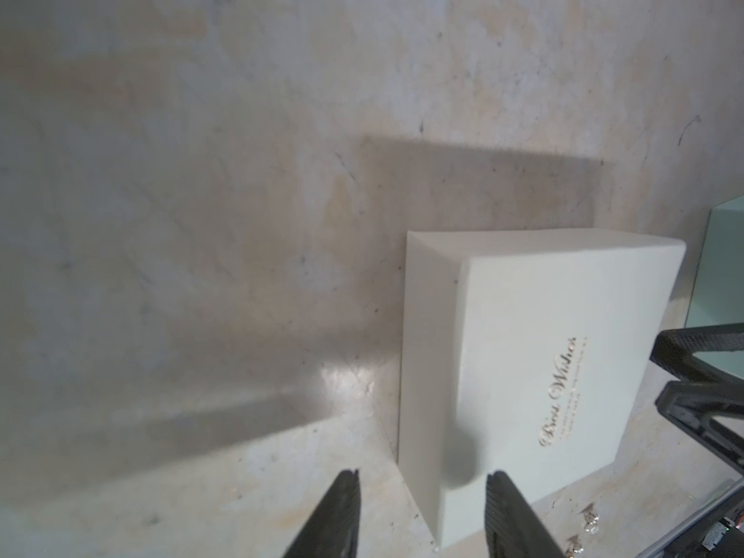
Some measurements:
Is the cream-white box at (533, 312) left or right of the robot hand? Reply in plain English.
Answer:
Right, that's it.
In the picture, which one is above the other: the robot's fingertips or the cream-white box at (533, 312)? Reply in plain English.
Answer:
In the picture, the cream-white box at (533, 312) is above the robot's fingertips.
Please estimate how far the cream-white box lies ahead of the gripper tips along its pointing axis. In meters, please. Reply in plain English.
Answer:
0.015 metres ahead.
